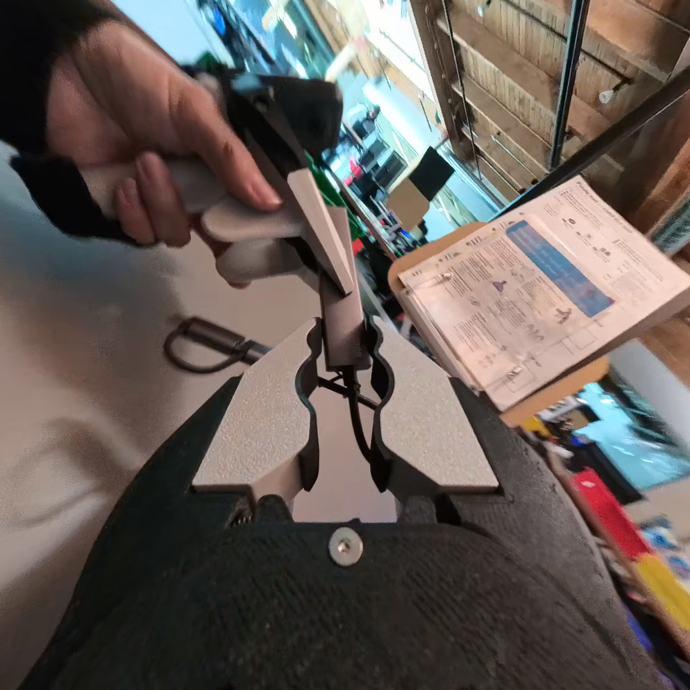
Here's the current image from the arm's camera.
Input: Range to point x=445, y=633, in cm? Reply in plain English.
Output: Point x=445, y=633 is at a depth of 4.1 centimeters.
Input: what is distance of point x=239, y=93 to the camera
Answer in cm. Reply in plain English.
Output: The distance from the camera to point x=239, y=93 is 14.1 centimeters.
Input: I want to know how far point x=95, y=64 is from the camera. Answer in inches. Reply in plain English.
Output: The distance from the camera to point x=95, y=64 is 5.1 inches.
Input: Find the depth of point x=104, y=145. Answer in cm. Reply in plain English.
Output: The range from the camera to point x=104, y=145 is 15.0 centimeters.
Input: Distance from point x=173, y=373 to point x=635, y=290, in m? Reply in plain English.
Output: The distance separating point x=635, y=290 and point x=173, y=373 is roughly 0.687 meters.
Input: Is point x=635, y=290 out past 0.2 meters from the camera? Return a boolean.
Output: true
